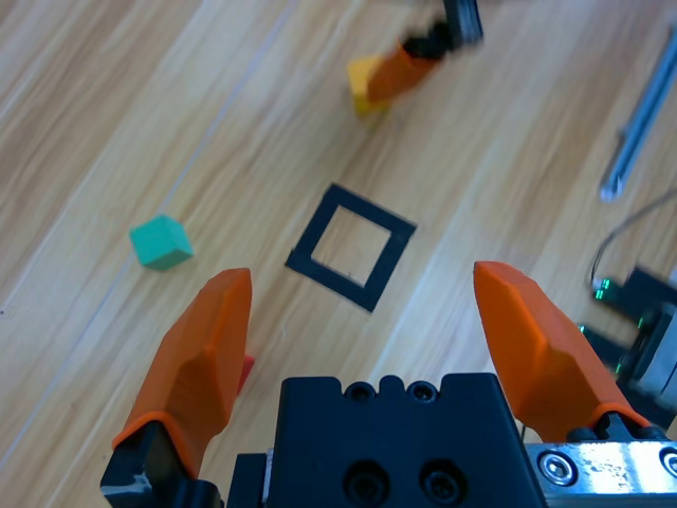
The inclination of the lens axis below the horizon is 78°.
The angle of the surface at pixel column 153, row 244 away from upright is 88°.
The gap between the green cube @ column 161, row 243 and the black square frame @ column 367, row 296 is 96 mm.
